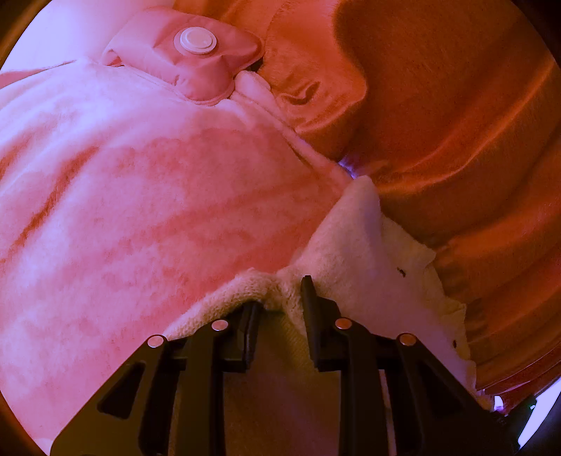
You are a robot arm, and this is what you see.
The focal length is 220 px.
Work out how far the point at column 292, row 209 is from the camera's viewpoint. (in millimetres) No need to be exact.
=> Around 161 mm
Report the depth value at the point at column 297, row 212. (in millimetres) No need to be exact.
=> Around 164 mm
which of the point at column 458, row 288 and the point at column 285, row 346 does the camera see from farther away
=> The point at column 458, row 288
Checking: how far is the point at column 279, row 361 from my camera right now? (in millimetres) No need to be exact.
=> Around 88 mm
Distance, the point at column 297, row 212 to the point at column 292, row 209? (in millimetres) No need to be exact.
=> Around 5 mm
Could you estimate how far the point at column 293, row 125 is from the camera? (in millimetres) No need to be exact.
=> Around 242 mm
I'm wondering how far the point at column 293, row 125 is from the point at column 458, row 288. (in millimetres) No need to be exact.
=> Around 383 mm
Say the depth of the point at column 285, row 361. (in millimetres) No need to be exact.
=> Around 88 mm
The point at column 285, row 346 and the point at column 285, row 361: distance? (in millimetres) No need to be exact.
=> Around 8 mm
